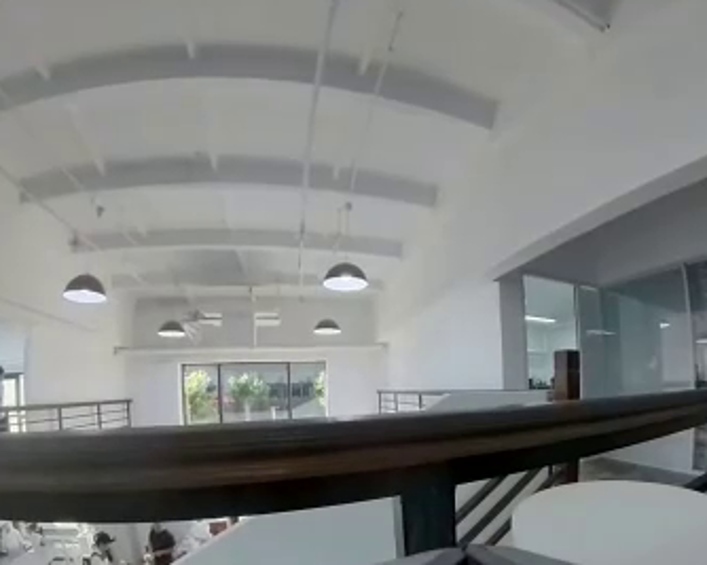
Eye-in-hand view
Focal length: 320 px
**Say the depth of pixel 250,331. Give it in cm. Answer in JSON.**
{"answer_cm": 654.3}

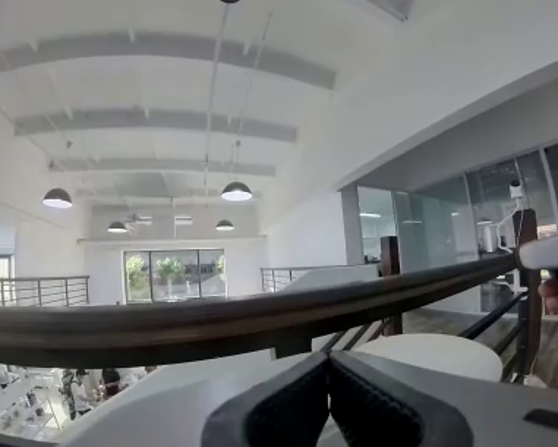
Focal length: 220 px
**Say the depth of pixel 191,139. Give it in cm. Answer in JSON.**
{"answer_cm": 466.8}

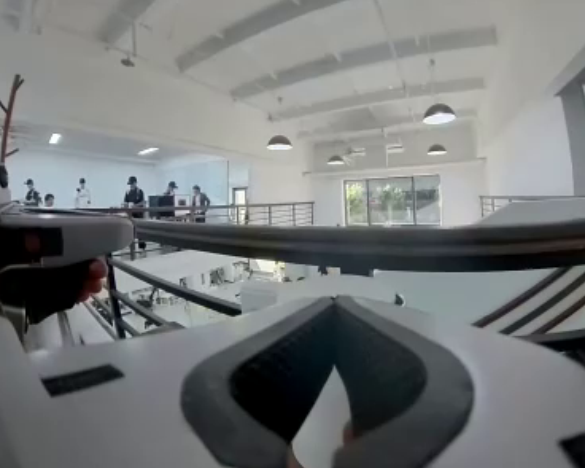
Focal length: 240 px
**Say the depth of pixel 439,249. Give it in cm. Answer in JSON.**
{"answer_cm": 36.4}

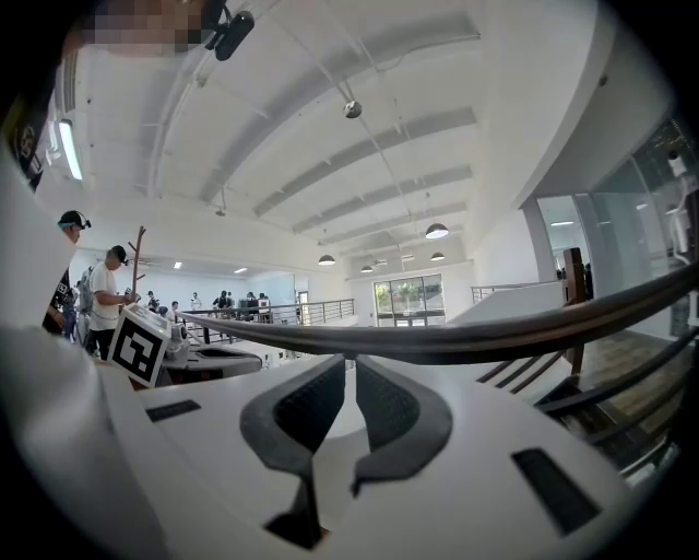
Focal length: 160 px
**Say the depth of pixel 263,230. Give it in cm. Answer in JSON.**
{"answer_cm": 524.8}

